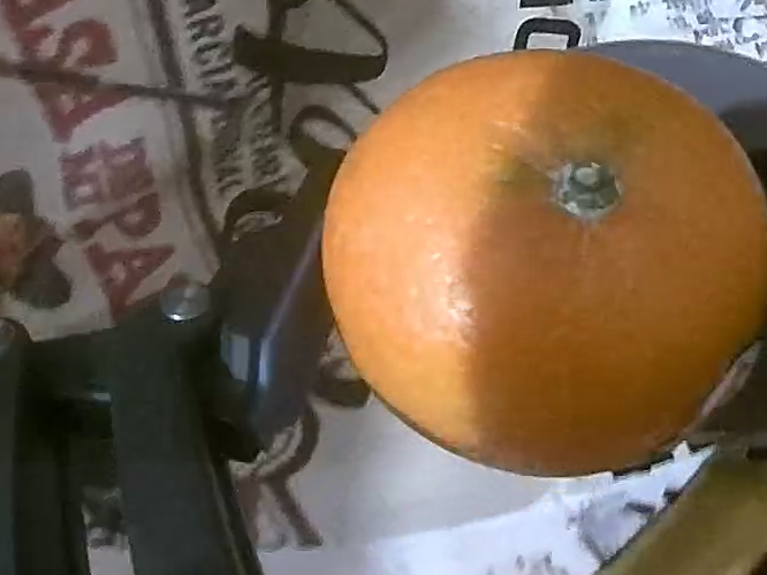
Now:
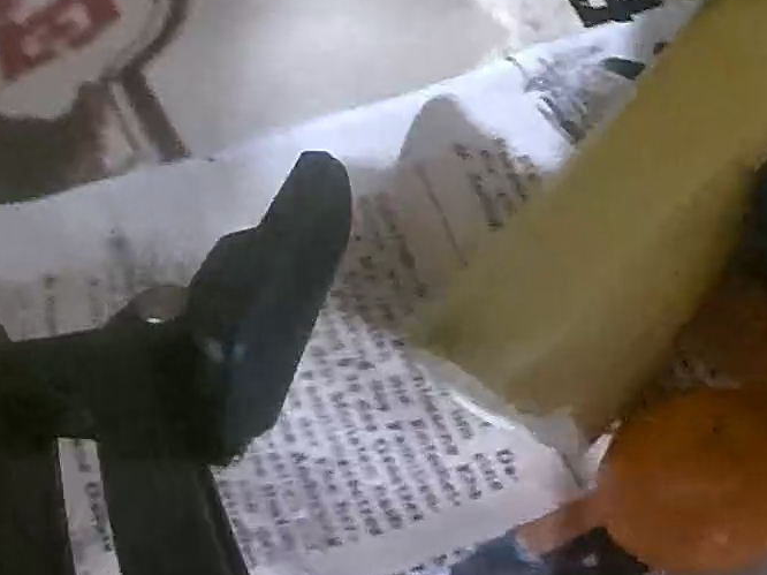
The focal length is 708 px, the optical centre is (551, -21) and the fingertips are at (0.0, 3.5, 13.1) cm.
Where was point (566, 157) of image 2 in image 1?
[595, 573]
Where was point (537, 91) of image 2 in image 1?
[576, 526]
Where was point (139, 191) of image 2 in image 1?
[284, 564]
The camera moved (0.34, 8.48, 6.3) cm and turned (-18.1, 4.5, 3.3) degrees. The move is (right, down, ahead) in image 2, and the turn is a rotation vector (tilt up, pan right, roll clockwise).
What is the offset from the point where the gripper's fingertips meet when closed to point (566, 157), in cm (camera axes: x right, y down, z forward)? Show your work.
Match in image 1: (595, 573)
Lens distortion: too large to triangulate
Depth ≈ 15.0 cm
Right of the camera = (x − centre x) × depth / focal length = (566 − 551) × 15.0 / 708 = 0.3 cm
Down from the camera = (y − centre y) × depth / focal length = (157 − (-21)) × 15.0 / 708 = 3.8 cm
From the fingertips = (right, down, depth) − fingertips = (0.3, 3.8, 15.0) − (0.0, 3.5, 13.1) = (0.3, 0.3, 1.9) cm
Is that point where the fingertips would close? no
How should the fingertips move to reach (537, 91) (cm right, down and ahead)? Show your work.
Match in image 1: (576, 526)
Lens distortion: too large to triangulate
Depth ≈ 15.9 cm
Right of the camera = (x − centre x) × depth / focal length = (537 − 551) × 15.9 / 708 = -0.3 cm
Down from the camera = (y − centre y) × depth / focal length = (91 − (-21)) × 15.9 / 708 = 2.5 cm
From the fingertips = (right, down, depth) − fingertips = (-0.3, 2.5, 15.9) − (0.0, 3.5, 13.1) = (-0.3, -1.0, 2.8) cm
Is that point where the fingertips would close? no
